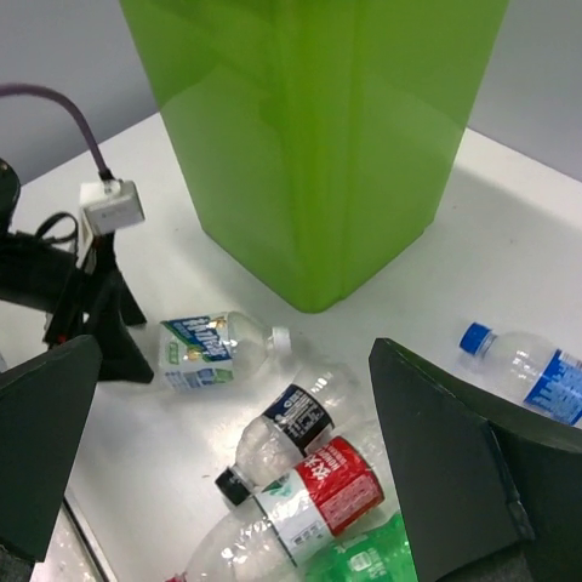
On a round trip from its current spot to the blue-and-white label located at (568, 388) and back, does the gripper's return leg head left in the camera view?
yes
The blue-and-white label located at (568, 388) is not as close as the green bottle located at (376, 557) to which side edge of the photo, left or right?
left
